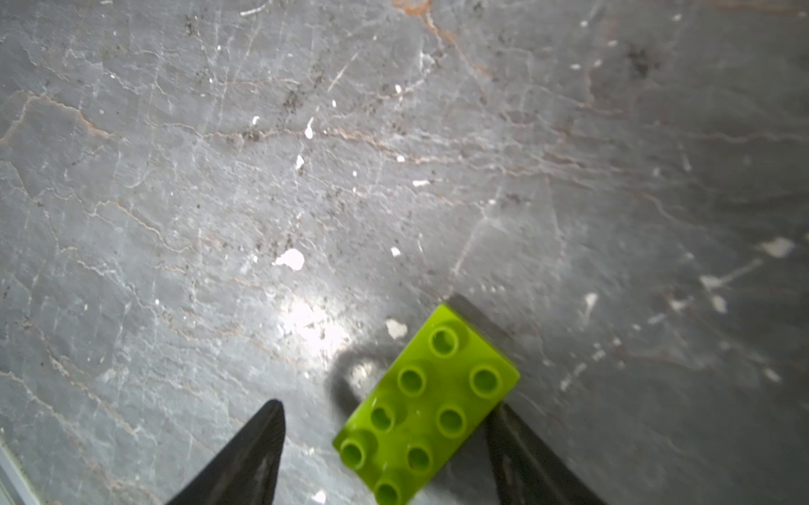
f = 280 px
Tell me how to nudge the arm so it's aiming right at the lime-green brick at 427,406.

right: 1.4 cm, up: 0.5 cm

